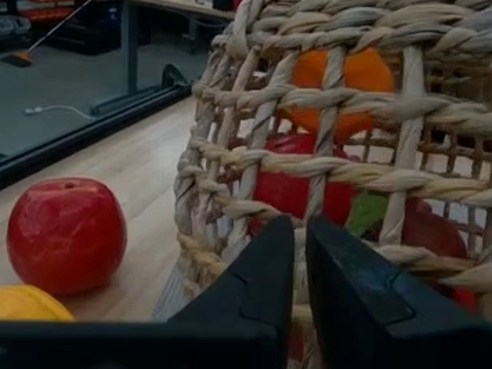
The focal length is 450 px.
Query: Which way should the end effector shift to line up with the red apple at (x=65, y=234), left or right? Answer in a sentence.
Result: To bring the tool in line with the red apple at (x=65, y=234), nudge it left.
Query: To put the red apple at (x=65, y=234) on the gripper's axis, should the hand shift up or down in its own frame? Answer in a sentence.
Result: For pointing at the red apple at (x=65, y=234), the required vertical shift in the gripper's frame is down.
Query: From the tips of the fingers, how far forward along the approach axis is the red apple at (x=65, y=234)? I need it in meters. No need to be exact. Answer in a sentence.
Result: The red apple at (x=65, y=234) lies ahead of the gripper tips, along the gripper axis, by 0.17 m.
